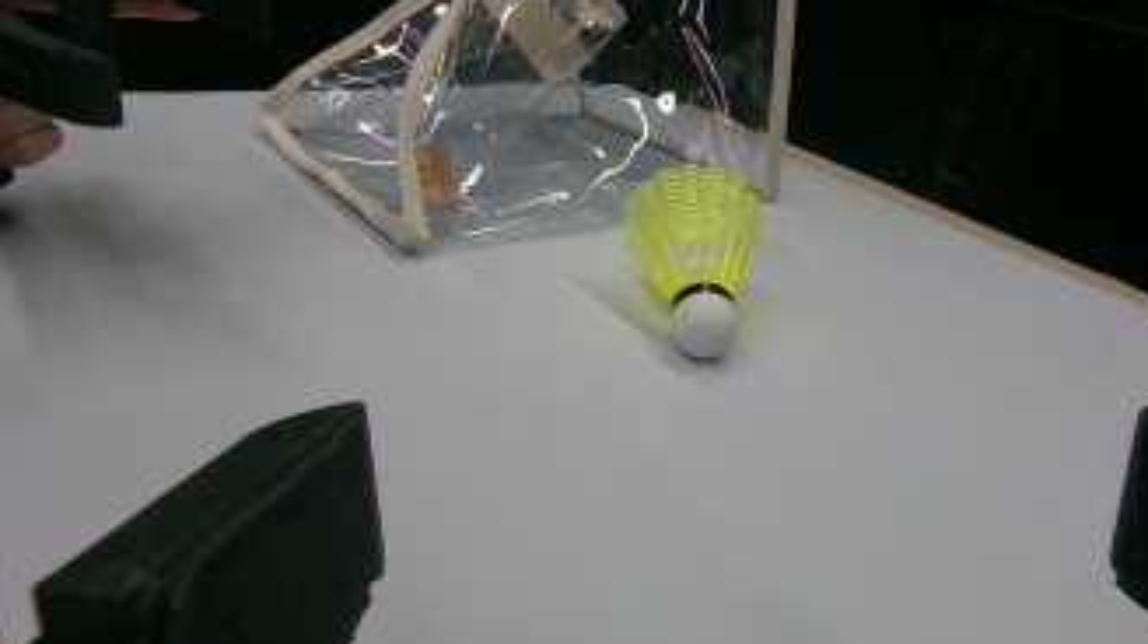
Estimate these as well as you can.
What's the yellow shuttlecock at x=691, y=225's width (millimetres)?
roughly 47 millimetres
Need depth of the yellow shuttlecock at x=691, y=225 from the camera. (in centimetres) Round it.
roughly 33 centimetres
